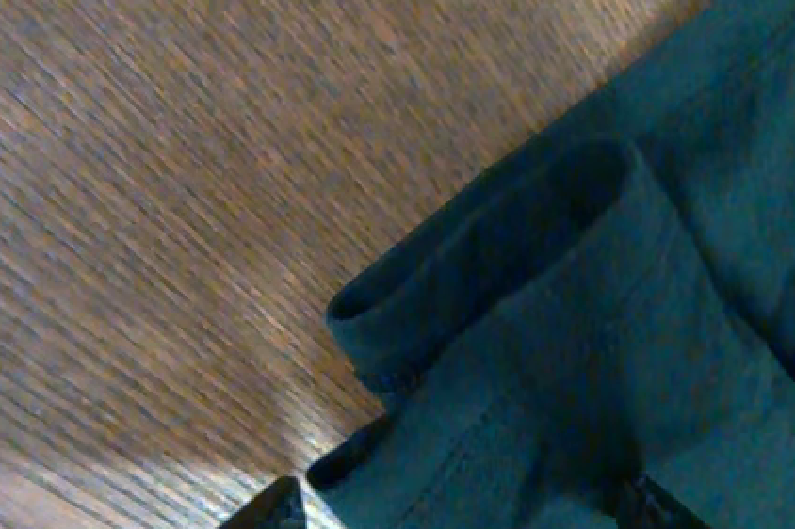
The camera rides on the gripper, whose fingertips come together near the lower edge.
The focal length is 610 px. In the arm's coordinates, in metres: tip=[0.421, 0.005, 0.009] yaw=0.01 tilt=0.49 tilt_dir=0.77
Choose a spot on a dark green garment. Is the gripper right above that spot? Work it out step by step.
Dark green garment: pixel (739, 375)
Spot straight below the gripper: (449, 493)
Offset right in the picture: about 0.050 m
Offset up in the picture: about 0.017 m
Picture right, in the arm's axes = (cos(yaw), sin(yaw)) = (cos(0.01), sin(0.01)) = (1.000, 0.010)
Picture up, in the arm's axes = (-sin(yaw), cos(yaw)) = (-0.010, 1.000)
Move = offset right * picture right + offset up * picture up = 0.050 * (1.000, 0.010) + 0.017 * (-0.010, 1.000) = (0.050, 0.018) m
Goal = tip + move = (0.421, 0.005) + (0.050, 0.018) = (0.471, 0.023) m
Length of the move = sqrt(0.050^2 + 0.018^2) = 0.053 m
Lined up (within 0.02 m)? 0.053 >= 0.02, so no
